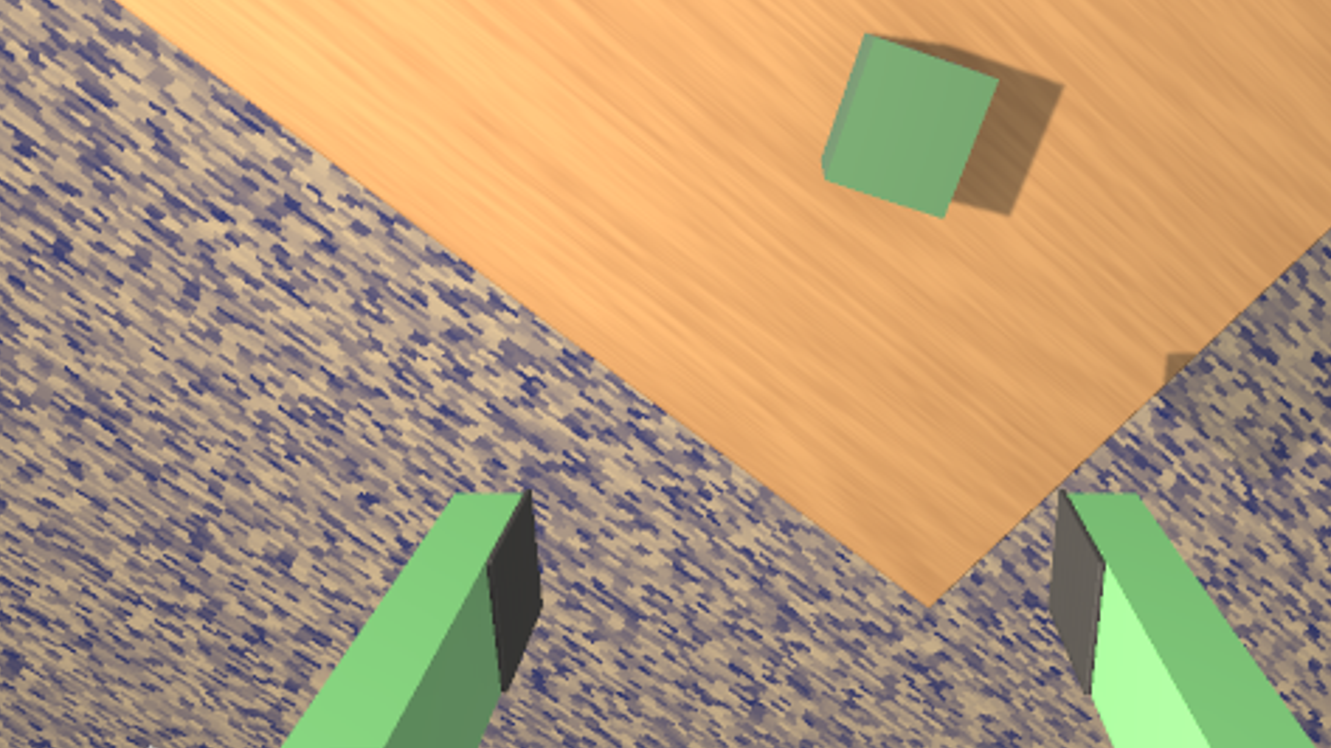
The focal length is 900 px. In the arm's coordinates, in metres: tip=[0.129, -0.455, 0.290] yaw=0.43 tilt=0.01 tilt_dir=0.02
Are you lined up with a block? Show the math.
Block: at (904, 125)
Where the gripper would land: (789, 215)
Error right in the picture ≈ 0.042 m
Error up in the picture ≈ 0.044 m
Picture right, in the arm's axes = (cos(yaw), sin(yaw)) = (cos(0.43), sin(0.43)) = (0.909, 0.417)
Picture up, in the arm's axes = (-sin(yaw), cos(yaw)) = (-0.417, 0.909)
Move = error right × picture right + error up × picture up = 0.042 × (0.909, 0.417) + 0.044 × (-0.417, 0.909) = (0.020, 0.058) m
Goal = tip + move = (0.129, -0.455) + (0.020, 0.058) = (0.149, -0.397) m
Length of the move = √(0.020² + 0.058²) = 0.061 m
Lined up (within 0.02 m)? 0.061 ≥ 0.02, so no
